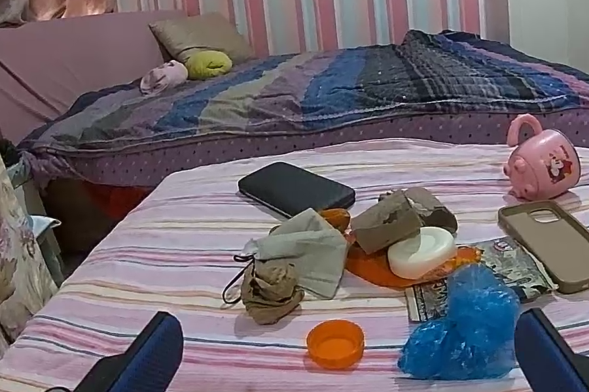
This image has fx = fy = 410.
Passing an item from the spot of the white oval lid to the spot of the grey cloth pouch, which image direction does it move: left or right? Left
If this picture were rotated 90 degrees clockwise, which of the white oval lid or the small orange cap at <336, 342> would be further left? The small orange cap
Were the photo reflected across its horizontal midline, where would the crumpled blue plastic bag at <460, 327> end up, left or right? Right
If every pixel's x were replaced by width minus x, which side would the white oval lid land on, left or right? Left
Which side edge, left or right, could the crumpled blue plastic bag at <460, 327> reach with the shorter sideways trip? Right
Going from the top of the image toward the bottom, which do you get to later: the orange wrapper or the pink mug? The orange wrapper
